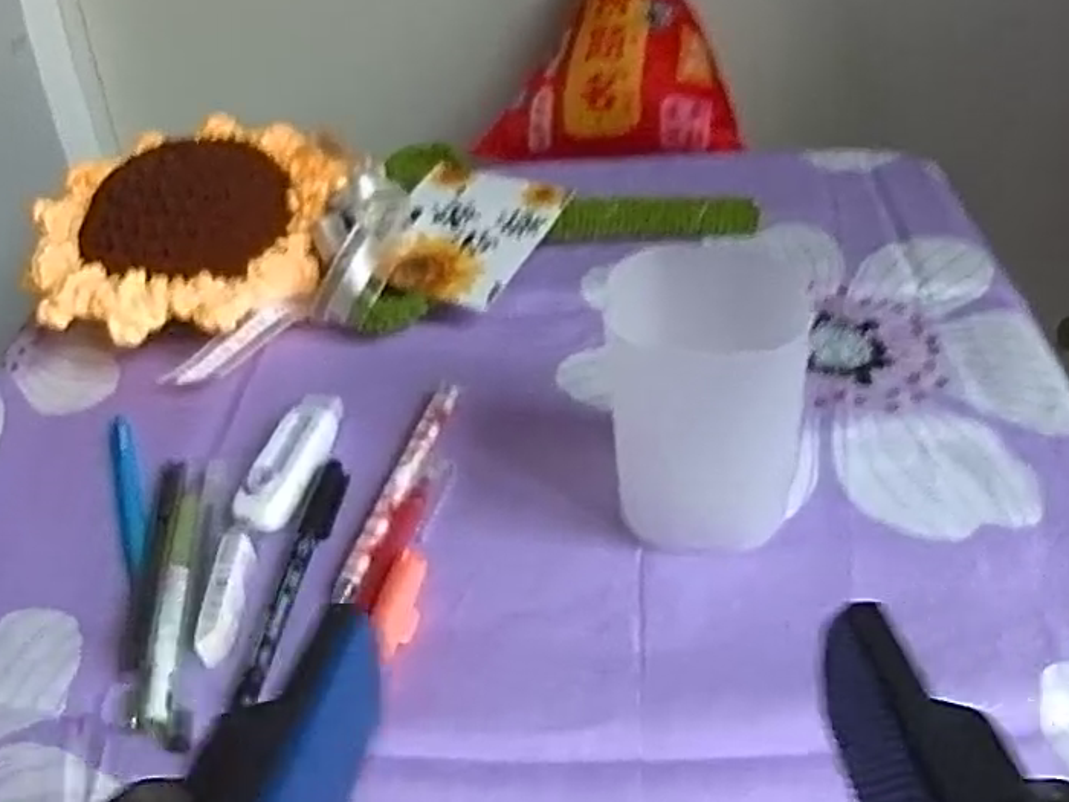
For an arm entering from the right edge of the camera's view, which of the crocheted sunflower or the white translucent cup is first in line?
The white translucent cup.
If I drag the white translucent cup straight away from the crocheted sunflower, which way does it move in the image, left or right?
Right.
